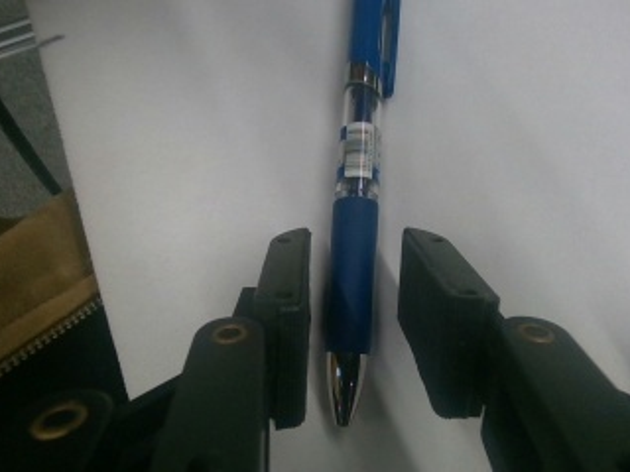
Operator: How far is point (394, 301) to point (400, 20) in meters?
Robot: Approximately 0.093 m.
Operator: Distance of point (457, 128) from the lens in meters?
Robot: Looks like 0.128 m.
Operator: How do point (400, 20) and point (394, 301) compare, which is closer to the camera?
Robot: That would be point (394, 301).
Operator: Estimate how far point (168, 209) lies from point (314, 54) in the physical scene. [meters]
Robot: Straight line: 0.067 m.
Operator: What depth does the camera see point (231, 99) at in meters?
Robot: Looks like 0.130 m.
